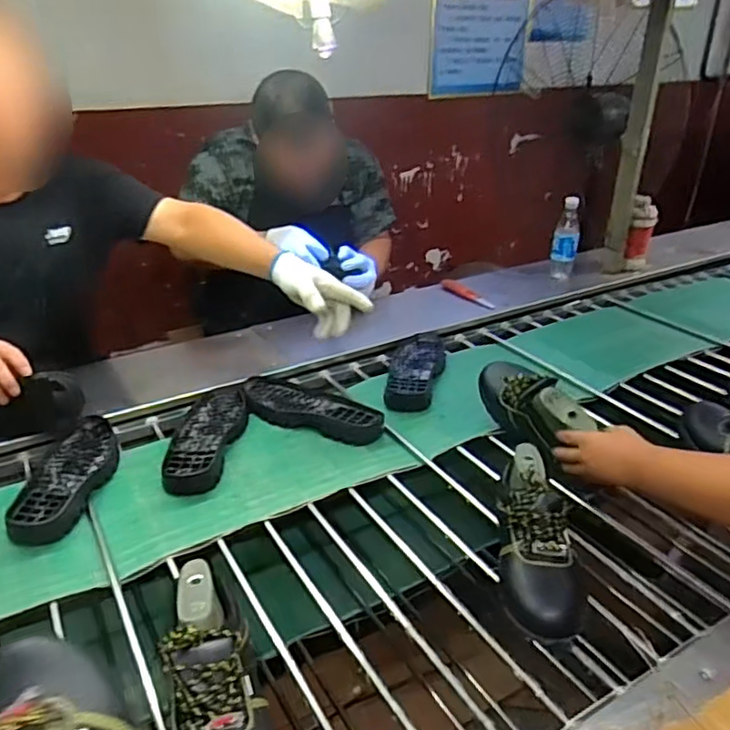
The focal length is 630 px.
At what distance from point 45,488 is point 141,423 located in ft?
0.737

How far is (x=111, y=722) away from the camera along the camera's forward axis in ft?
1.270

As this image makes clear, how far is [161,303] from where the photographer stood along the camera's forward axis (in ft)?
8.354

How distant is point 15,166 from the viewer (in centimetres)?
113.1

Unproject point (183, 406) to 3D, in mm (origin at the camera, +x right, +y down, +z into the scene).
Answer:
(-332, 77, 1142)

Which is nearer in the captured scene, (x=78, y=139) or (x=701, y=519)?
(x=701, y=519)

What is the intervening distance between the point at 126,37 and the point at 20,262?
4.416ft

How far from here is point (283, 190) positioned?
1.432 meters

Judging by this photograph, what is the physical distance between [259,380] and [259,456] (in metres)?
0.239

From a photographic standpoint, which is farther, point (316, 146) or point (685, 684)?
point (316, 146)

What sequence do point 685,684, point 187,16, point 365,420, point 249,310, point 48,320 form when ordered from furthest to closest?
point 187,16, point 249,310, point 48,320, point 365,420, point 685,684

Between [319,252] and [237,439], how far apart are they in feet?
1.854

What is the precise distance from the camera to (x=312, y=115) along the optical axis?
136.0cm

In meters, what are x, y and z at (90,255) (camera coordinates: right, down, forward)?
(-0.548, -0.216, 1.261)

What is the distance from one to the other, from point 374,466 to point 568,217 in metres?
0.978

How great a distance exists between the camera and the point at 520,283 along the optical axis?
1.646 metres

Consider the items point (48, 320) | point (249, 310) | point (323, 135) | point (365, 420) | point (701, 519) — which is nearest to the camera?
point (701, 519)

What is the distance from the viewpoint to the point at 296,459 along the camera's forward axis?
1014 millimetres

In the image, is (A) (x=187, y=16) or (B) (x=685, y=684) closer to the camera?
(B) (x=685, y=684)

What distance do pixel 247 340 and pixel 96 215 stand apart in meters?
0.389

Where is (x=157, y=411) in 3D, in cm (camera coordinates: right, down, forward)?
(-37.8, 8.6, 113.3)

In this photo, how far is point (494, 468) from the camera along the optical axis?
0.993 metres

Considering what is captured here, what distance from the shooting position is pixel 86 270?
1.269m
